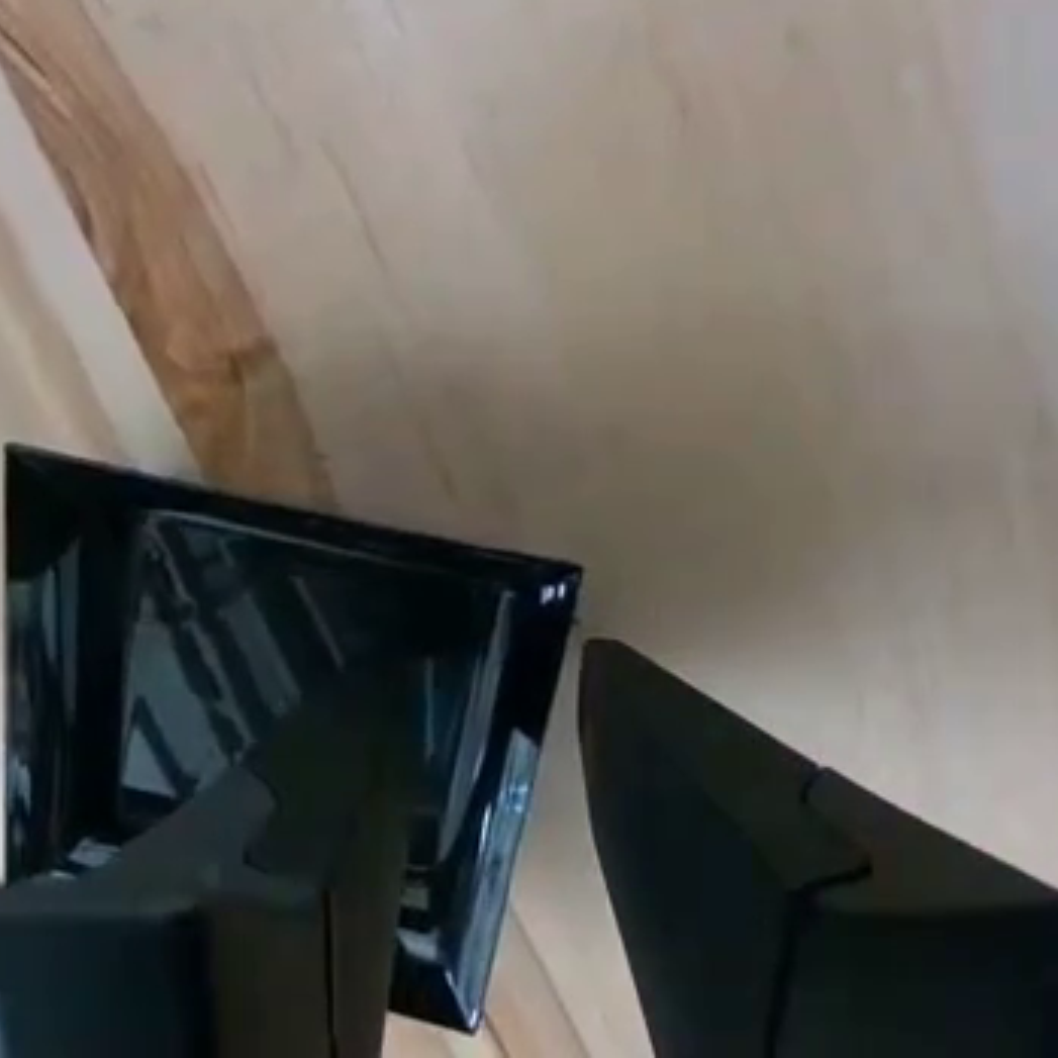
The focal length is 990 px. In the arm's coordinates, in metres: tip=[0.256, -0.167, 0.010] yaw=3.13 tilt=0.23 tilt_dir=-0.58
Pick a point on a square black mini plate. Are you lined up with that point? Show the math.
Square black mini plate: at (207, 601)
Going straight down, the gripper lands at: (511, 684)
Gap right in the image: about -0.036 m
Gap up in the image: about 0.008 m
Image right, in the arm's axes = (cos(yaw), sin(yaw)) = (cos(3.13), sin(3.13)) = (-1.000, 0.012)
Image up, in the arm's axes = (-sin(yaw), cos(yaw)) = (-0.012, -1.000)
Move = gap right * image right + gap up * image up = -0.036 * (-1.000, 0.012) + 0.008 * (-0.012, -1.000) = (0.036, -0.008) m
New position = tip + move = (0.256, -0.167) + (0.036, -0.008) = (0.292, -0.175) m
Distance to move = sqrt(0.036^2 + (-0.008)^2) = 0.037 m
Lined up (within 0.02 m)? 0.037 >= 0.02, so no
